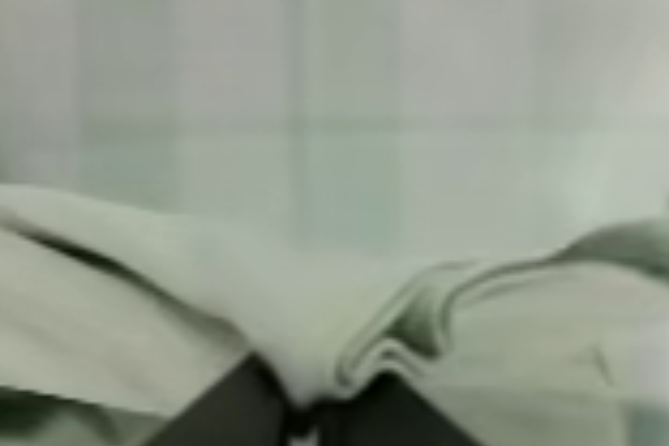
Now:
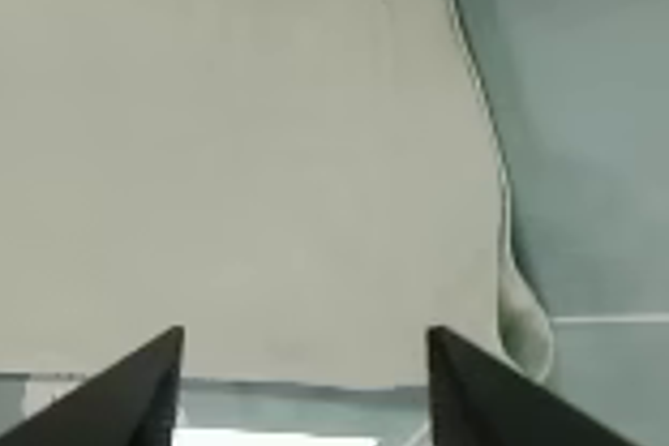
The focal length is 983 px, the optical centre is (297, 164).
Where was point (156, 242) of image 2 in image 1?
out of view
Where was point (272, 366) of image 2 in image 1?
out of view
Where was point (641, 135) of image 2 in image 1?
out of view
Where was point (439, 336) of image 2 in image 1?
on the gripper
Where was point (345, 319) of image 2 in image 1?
out of view
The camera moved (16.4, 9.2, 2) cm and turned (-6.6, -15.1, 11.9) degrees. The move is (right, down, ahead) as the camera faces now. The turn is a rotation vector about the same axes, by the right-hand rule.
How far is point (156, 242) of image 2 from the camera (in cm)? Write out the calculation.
Same point in image 1: out of view, so can't triangulate
Depth ≈ 33.0 cm
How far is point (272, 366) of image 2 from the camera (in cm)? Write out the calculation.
Same point in image 1: out of view, so can't triangulate
Depth ≈ 32.3 cm
